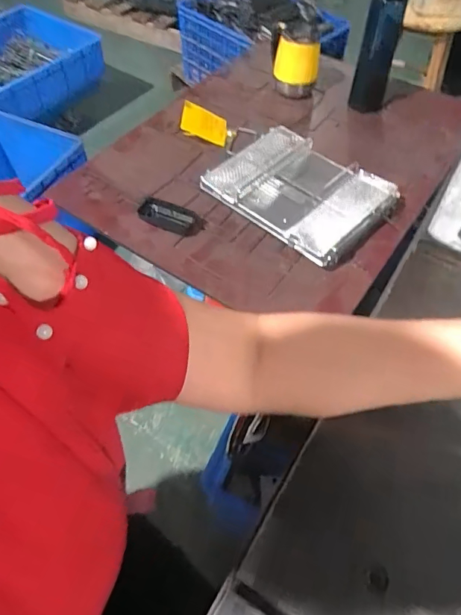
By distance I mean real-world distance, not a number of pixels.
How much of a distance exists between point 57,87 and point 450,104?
1.647m

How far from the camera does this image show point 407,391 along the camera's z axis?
1.095ft

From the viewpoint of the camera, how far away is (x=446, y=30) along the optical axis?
1.380m

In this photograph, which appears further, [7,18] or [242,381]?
[7,18]

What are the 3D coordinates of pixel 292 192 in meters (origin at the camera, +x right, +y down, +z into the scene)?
(0.120, -0.223, 0.877)

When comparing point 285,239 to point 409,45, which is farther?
point 409,45

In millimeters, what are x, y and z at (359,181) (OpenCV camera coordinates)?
(248, -241, 871)

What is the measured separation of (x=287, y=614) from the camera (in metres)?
0.297

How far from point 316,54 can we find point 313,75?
4.7 cm

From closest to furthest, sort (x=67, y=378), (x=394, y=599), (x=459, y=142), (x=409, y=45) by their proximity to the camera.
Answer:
1. (x=67, y=378)
2. (x=394, y=599)
3. (x=459, y=142)
4. (x=409, y=45)

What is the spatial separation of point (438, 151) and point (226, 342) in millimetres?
834

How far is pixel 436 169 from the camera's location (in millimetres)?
931

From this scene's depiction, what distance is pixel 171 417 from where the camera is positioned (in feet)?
4.191

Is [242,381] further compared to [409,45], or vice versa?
[409,45]

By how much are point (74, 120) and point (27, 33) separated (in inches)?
15.81

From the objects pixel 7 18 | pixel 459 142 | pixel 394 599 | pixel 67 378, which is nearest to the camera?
pixel 67 378

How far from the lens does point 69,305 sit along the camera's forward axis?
25.3 cm

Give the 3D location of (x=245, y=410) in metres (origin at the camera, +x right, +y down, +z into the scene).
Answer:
(0.013, 0.085, 0.375)

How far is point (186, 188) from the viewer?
0.934 metres

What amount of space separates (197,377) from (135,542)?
0.370 m

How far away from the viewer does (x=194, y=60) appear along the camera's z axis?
202.7 centimetres

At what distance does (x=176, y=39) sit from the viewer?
2322 mm

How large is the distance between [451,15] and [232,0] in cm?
86.5
